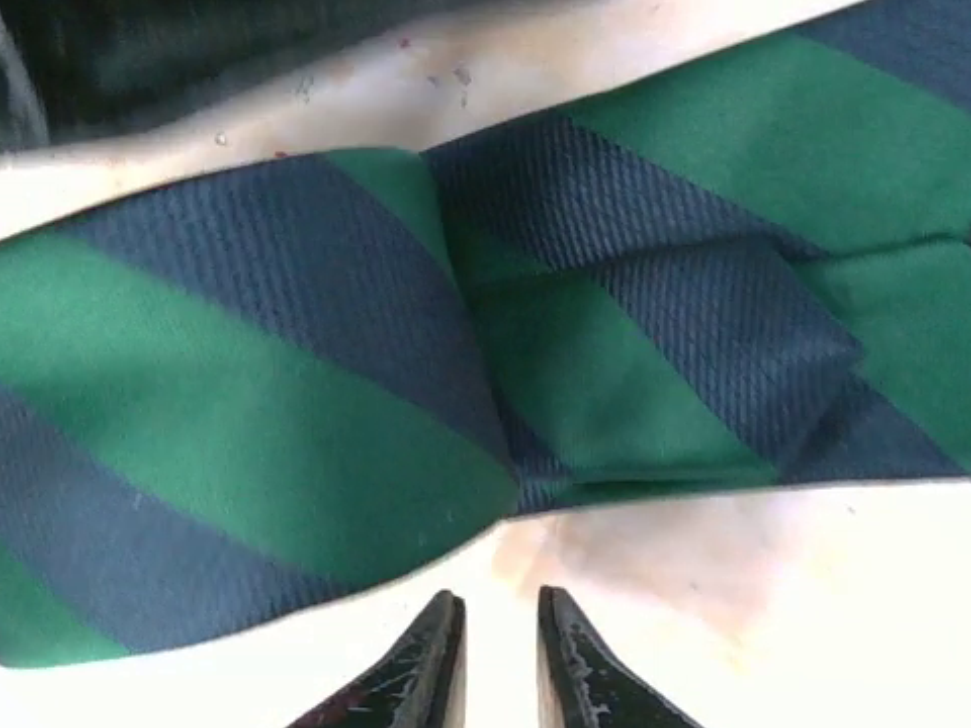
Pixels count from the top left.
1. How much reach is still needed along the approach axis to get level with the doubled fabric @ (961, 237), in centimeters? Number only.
2.0
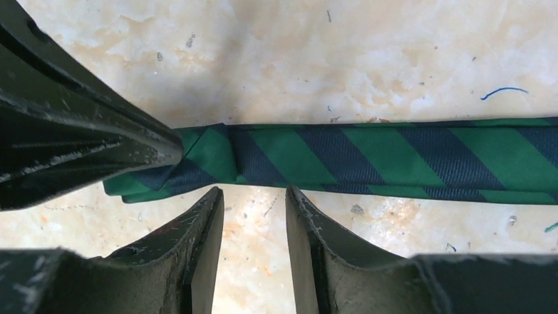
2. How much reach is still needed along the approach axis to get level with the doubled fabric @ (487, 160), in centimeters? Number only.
1.9
